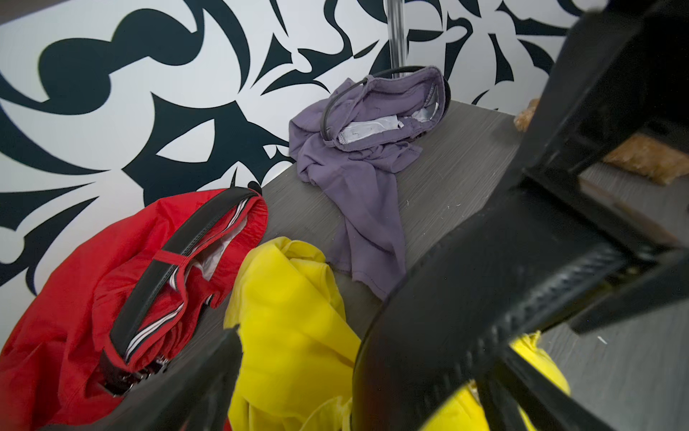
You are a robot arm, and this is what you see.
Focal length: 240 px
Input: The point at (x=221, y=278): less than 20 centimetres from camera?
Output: No
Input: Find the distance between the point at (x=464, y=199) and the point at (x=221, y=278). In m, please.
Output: 0.448 metres
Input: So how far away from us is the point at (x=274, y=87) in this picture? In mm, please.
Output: 543 millimetres
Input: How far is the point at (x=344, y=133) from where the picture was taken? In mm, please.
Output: 517 millimetres
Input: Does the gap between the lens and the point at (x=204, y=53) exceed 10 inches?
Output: Yes
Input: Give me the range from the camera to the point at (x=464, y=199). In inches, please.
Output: 17.4 inches
